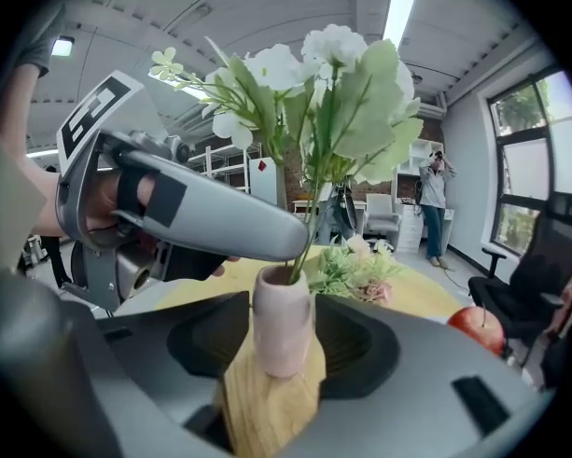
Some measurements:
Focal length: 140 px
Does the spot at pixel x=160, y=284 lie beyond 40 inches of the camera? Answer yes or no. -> Yes.
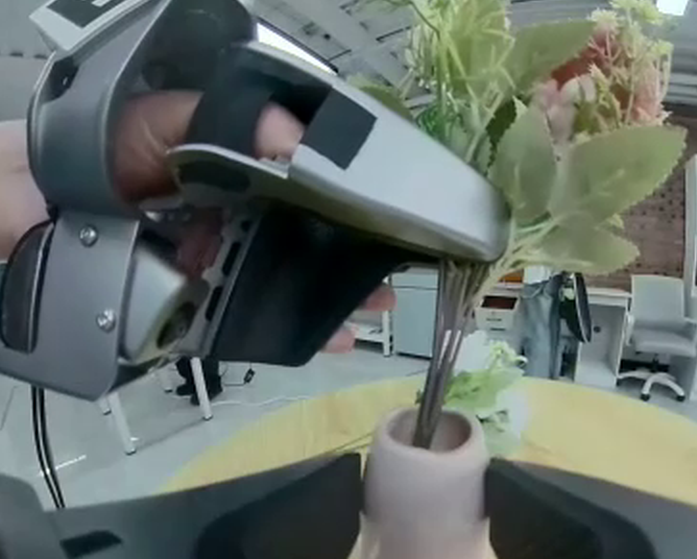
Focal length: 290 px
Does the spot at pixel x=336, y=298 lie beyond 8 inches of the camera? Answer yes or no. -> No.
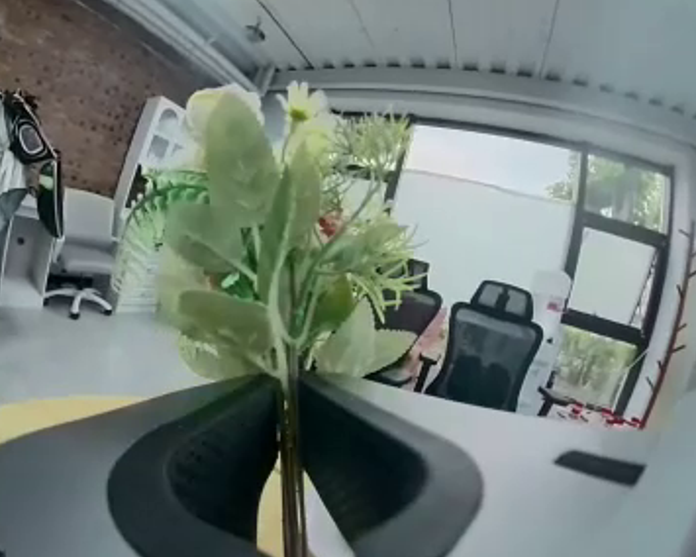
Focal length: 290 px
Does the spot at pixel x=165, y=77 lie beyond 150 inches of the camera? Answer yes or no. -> No.
